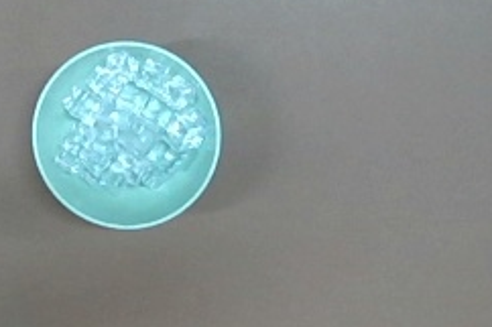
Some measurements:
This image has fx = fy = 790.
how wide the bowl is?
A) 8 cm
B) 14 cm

B)

